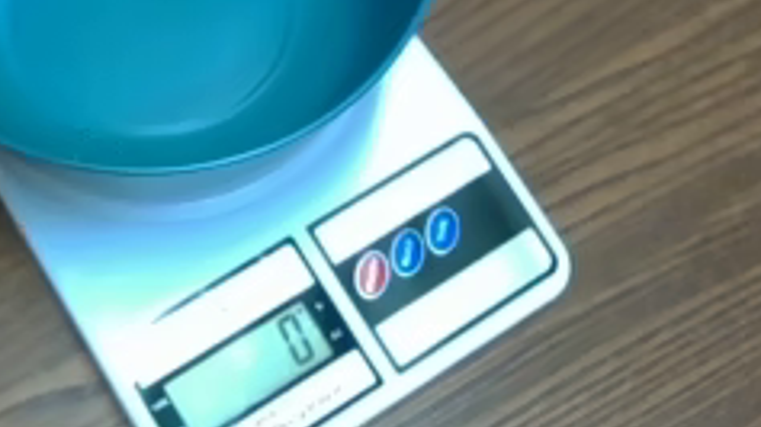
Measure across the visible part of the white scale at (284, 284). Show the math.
True size ≈ 15.1 cm
Edge pixels: (83, 335), (470, 107)
Apparent size = √((470 - 83)² + (335 - 107)²) = 449 px
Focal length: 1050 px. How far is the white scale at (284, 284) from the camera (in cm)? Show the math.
Depth = focal length · true size / apparent size = 1050 · 15.1 / 449 = 35.3 cm
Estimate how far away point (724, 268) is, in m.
0.366
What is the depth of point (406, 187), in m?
0.349
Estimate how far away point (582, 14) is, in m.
0.399
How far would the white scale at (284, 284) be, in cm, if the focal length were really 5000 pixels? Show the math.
Depth = focal length · true size / apparent size = 5000 · 15.1 / 449 = 168.2 cm
